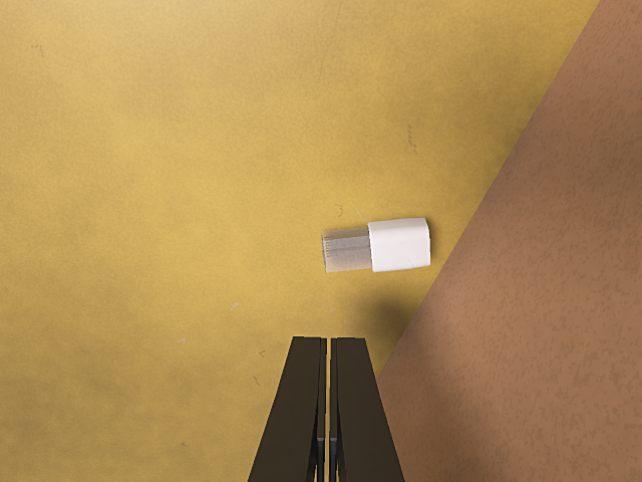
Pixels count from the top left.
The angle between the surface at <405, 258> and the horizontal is 0 degrees.
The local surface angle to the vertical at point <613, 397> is 0 degrees.
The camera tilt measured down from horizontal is 63 degrees.
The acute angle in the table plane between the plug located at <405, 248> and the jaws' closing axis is 8 degrees.
